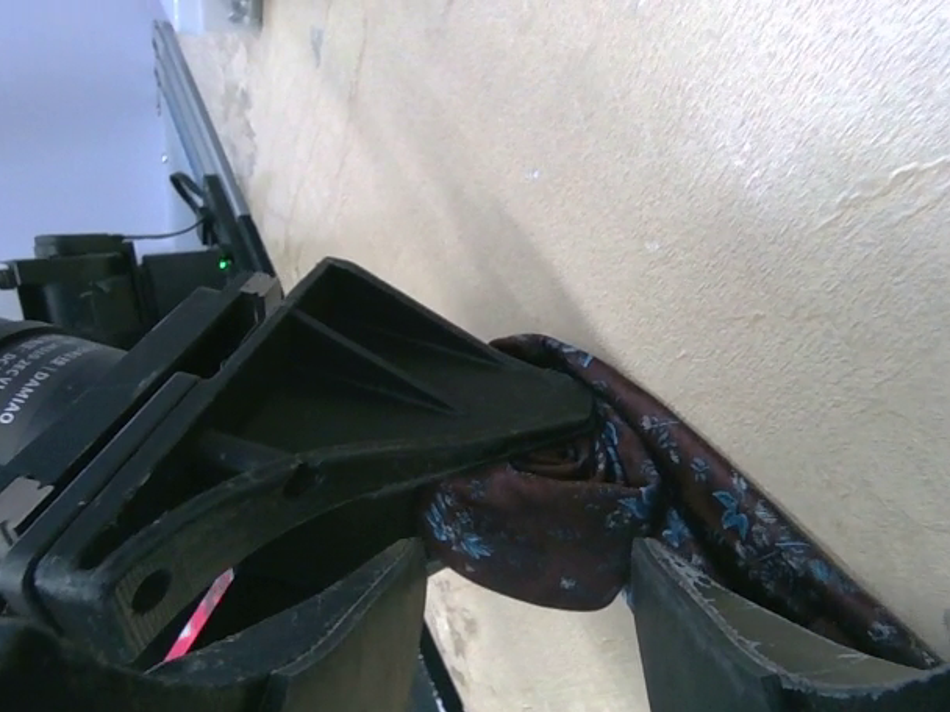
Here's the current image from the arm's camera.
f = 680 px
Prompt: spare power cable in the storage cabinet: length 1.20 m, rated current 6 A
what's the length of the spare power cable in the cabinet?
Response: The spare power cable is 1.20 m long.

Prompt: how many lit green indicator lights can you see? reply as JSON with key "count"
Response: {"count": 1}

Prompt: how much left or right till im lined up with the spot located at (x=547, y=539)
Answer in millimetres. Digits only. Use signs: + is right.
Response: +6

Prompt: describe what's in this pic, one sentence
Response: A black robot gripper is at a piece of dark floral-patterned fabric on a beige surface, with other black robot hardware at the left.

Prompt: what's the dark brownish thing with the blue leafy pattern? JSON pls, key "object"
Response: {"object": "patterned fabric"}

